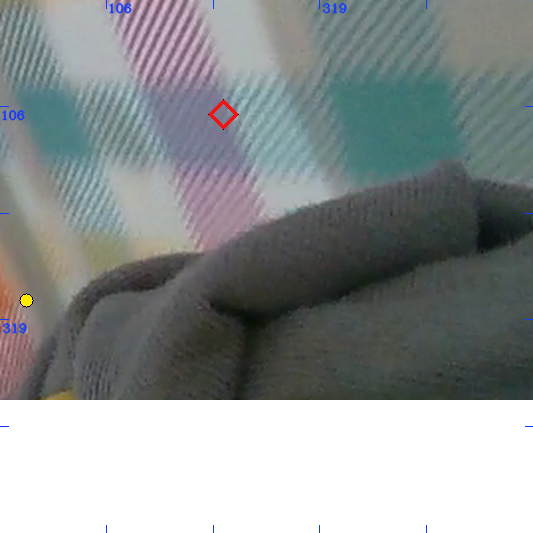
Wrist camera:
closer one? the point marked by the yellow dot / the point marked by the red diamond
The point marked by the red diamond.
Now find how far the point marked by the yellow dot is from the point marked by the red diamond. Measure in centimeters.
Around 42.7 centimeters.
